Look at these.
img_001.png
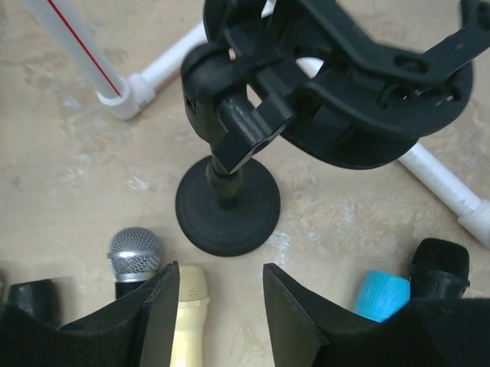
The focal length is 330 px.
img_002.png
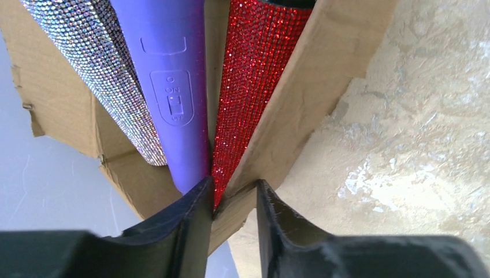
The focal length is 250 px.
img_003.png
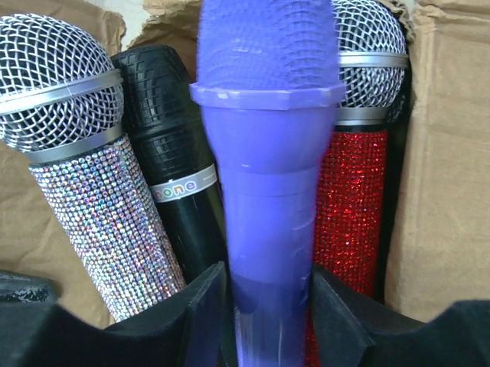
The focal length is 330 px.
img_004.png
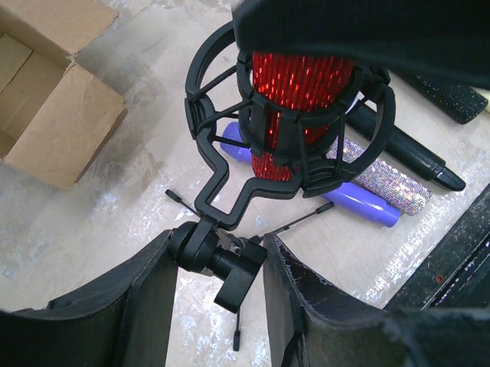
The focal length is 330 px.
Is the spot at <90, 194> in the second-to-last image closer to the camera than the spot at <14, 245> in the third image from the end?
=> No
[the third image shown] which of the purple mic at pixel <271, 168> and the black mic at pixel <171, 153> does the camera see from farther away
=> black mic
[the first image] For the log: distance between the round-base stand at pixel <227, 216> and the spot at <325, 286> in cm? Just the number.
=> 12.2
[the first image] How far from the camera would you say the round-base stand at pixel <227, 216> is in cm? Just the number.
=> 33.6
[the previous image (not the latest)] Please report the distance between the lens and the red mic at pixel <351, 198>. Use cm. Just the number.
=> 14.0
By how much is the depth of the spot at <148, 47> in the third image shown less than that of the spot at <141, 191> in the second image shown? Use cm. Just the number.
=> 7.5
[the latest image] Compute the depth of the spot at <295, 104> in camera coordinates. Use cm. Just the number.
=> 12.7
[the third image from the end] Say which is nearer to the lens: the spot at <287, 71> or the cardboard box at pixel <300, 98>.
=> spot at <287, 71>
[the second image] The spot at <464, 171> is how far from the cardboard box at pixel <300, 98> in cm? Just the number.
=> 14.1
